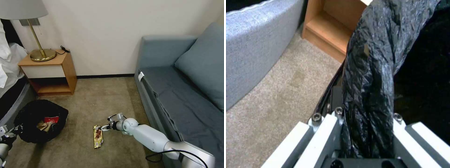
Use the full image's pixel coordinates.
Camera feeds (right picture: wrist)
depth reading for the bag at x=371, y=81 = 8.6cm
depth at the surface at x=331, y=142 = 7.8cm
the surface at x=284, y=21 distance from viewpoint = 42.4cm
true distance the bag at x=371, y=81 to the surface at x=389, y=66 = 1.6cm
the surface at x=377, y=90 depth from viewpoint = 8.1cm
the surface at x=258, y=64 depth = 35.5cm
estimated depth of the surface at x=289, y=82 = 45.7cm
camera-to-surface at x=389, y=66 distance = 8.4cm
